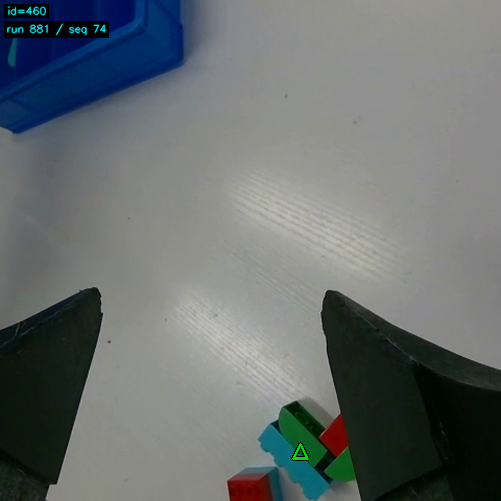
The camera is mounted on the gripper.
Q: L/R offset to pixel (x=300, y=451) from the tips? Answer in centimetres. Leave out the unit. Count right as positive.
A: 6.6
